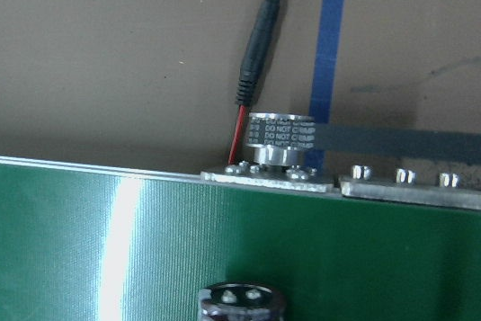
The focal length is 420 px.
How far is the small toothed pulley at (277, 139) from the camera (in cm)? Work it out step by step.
True size ~ 2.9 cm
Opposite edges: (247, 137), (313, 142)
Size in pixels = sqrt((313 - 247)**2 + (142 - 137)**2) = 66 px
Depth = focal length * true size / size in pixels = 420 * 2.9 / 66 = 18.5 cm
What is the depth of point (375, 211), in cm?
14.3
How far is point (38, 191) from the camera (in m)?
0.178
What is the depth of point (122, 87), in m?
0.231
